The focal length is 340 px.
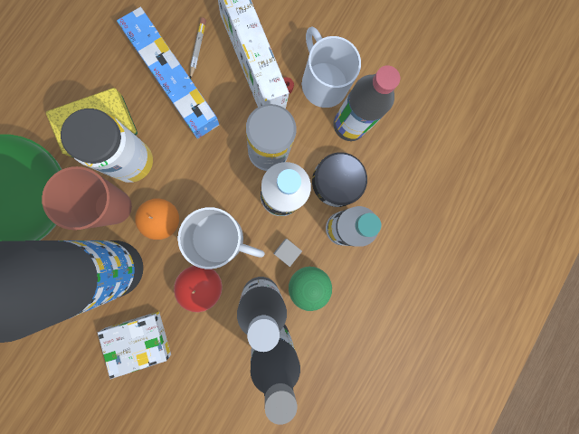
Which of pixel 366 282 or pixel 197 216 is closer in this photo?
pixel 197 216

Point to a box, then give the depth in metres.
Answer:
(253,52), 0.491 metres

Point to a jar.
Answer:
[106, 146]

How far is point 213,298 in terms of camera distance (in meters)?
0.492

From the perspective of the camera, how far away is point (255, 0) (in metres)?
0.581

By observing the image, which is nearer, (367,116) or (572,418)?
(367,116)

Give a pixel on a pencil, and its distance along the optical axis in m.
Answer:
(197, 46), 0.557 m

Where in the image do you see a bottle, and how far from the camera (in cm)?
[353,227], 44.9 cm

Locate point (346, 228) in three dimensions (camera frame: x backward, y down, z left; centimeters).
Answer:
(-46.1, 1.5, -7.6)

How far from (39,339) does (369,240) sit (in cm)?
50.8

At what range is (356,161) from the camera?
0.543 meters

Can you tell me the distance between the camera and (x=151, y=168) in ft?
1.792

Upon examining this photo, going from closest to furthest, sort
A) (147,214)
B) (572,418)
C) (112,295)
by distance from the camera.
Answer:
1. (112,295)
2. (147,214)
3. (572,418)

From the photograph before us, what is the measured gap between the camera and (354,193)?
53.9 cm

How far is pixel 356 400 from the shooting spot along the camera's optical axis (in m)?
0.553

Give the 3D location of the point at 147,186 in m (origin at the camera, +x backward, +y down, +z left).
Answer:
(-0.544, -0.048, 0.224)

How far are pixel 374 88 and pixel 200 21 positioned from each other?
328 mm

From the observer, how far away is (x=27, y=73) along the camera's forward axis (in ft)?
1.765

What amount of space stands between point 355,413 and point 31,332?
469 millimetres

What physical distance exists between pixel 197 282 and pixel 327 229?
214 mm

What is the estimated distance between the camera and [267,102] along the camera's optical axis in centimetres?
49.6
